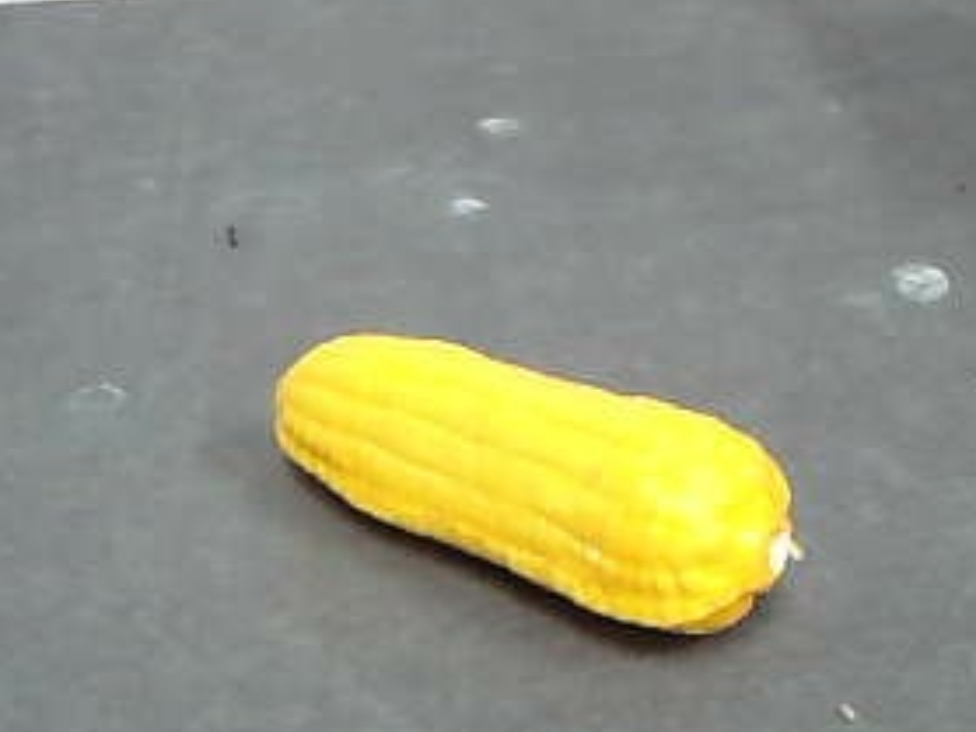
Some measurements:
narrower than 0.091 m, the corn at (540,478)? (yes/no)

Yes.

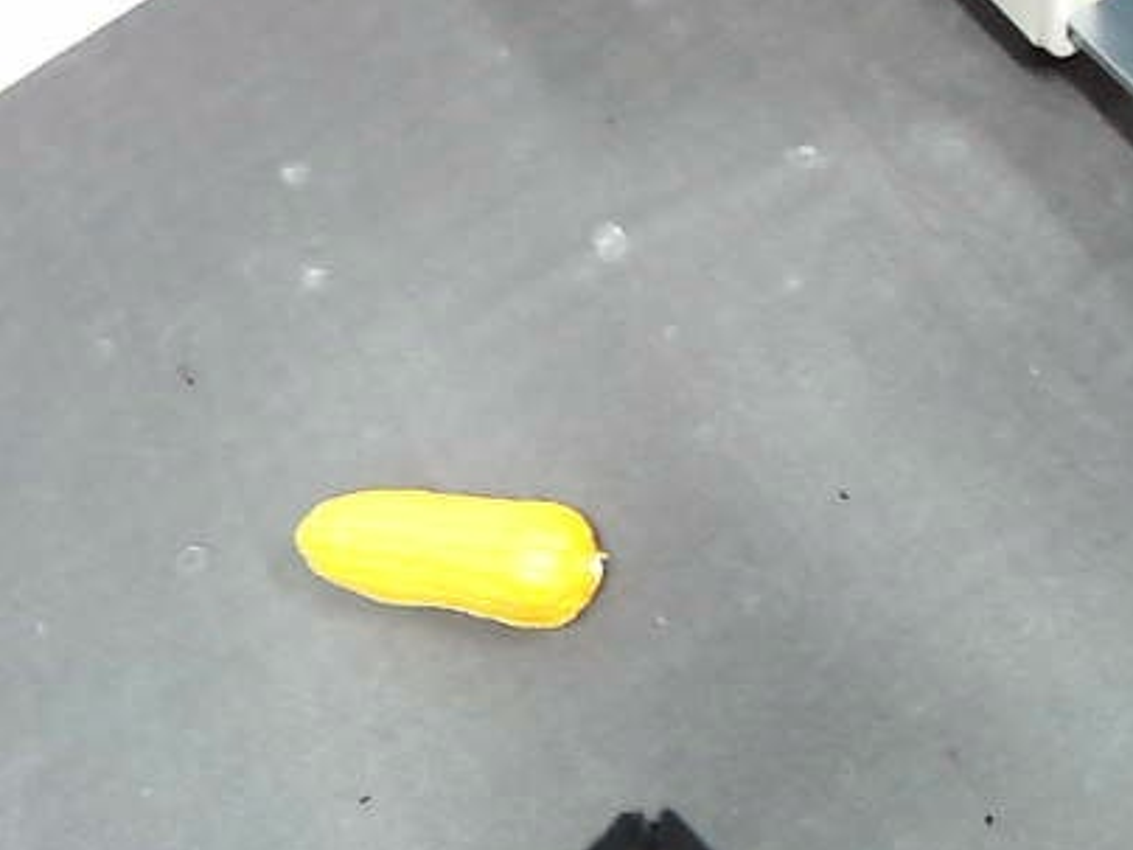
narrower than 0.08 m, the yellow corn cob at (450,556)? (yes/no)

Yes.

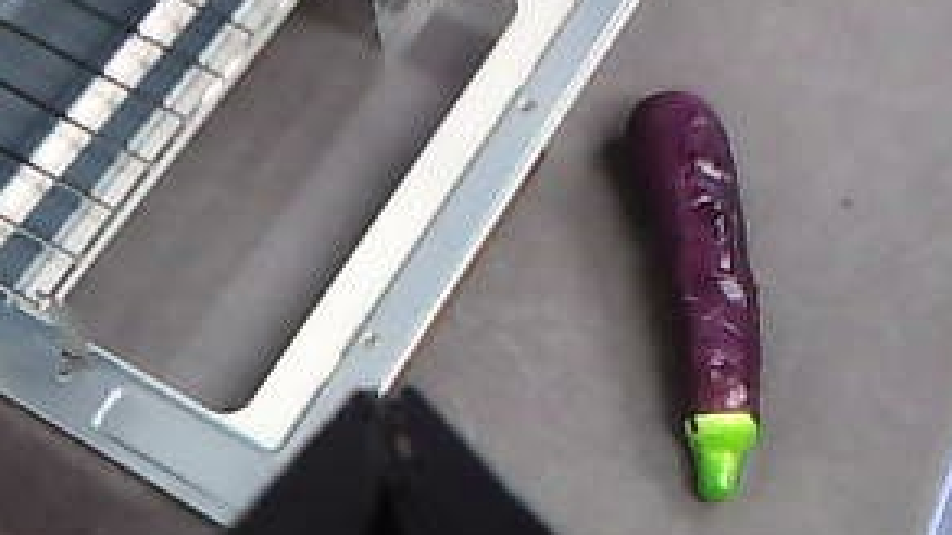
narrower than 0.066 m, the eggplant at (702,282)? (yes/no)

Yes.

